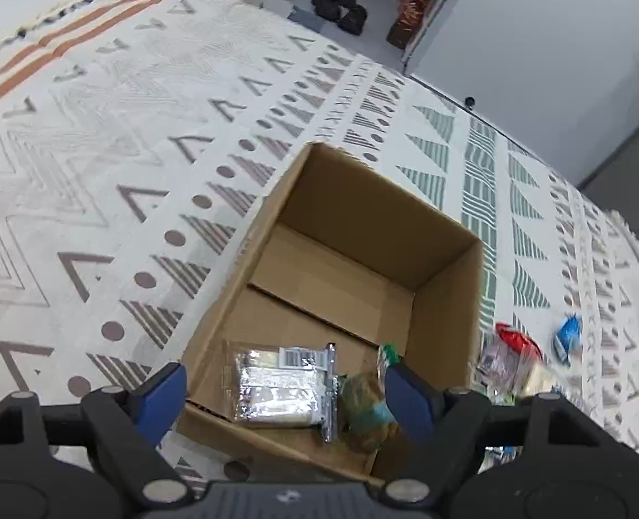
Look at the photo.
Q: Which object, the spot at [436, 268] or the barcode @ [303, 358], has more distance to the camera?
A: spot at [436, 268]
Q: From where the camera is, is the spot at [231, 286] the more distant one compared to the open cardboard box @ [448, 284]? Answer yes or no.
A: no
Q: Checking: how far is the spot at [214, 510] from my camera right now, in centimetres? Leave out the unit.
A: 5.3
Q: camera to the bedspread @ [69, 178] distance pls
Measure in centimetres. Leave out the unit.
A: 30.7
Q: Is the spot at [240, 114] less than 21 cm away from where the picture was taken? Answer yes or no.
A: no
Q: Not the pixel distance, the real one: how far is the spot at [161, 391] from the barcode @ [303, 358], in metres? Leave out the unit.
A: 0.170
